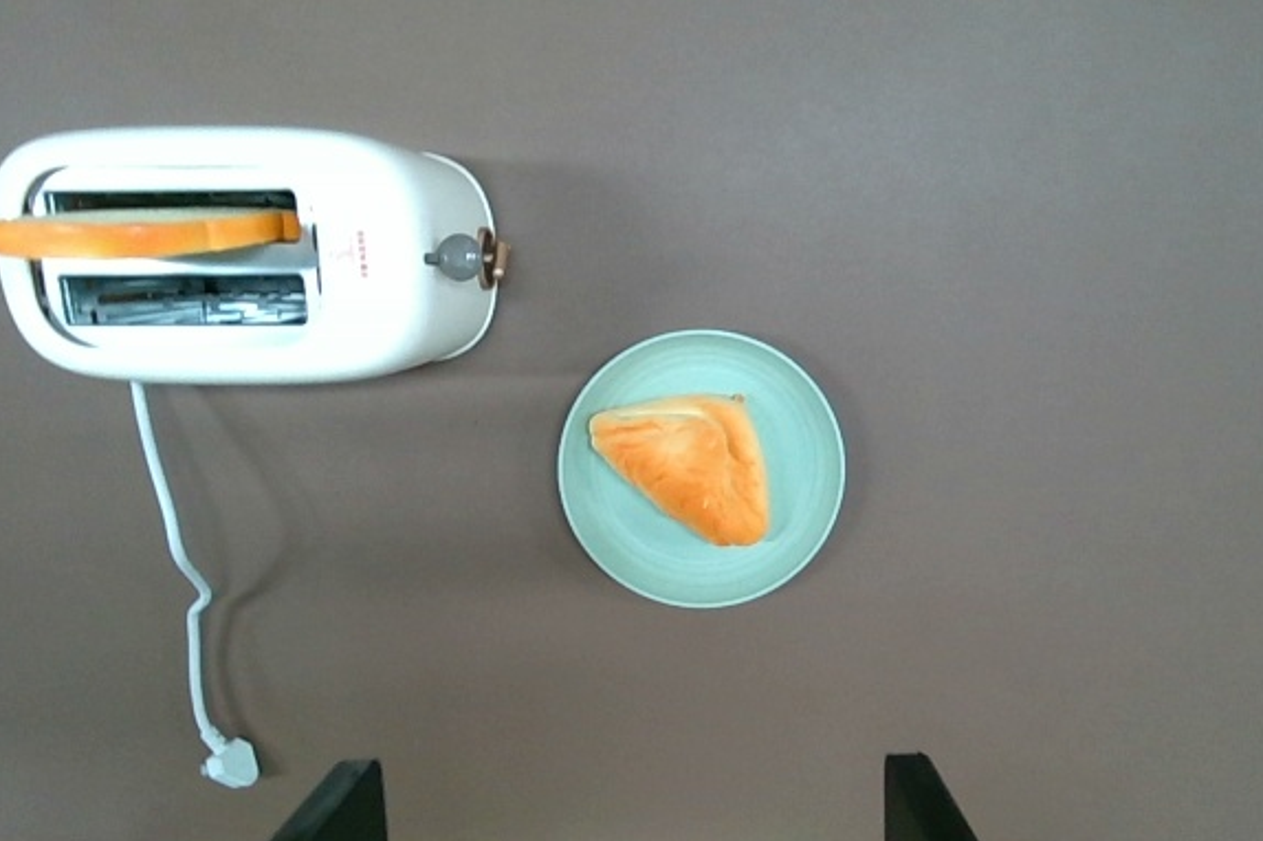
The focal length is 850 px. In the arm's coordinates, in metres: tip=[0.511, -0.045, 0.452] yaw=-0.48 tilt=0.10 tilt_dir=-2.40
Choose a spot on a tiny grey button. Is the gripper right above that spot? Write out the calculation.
Tiny grey button: at (449, 258)
Going straight down, the gripper lands at: (707, 389)
Offset right in the image ≈ -0.130 m
Offset up in the image ≈ 0.091 m
Image right, in the arm's axes = (cos(yaw), sin(yaw)) = (cos(-0.48), sin(-0.48)) = (0.887, -0.462)
Image up, in the arm's axes = (-sin(yaw), cos(yaw)) = (0.462, 0.887)
Move = offset right × image right + offset up × image up = -0.130 × (0.887, -0.462) + 0.091 × (0.462, 0.887) = (-0.073, 0.141) m
Goal = tip + move = (0.511, -0.045) + (-0.073, 0.141) = (0.438, 0.096) m
Distance to move = √((-0.073)² + 0.141²) = 0.159 m
Lined up (within 0.02 m)? 0.159 ≥ 0.02, so no
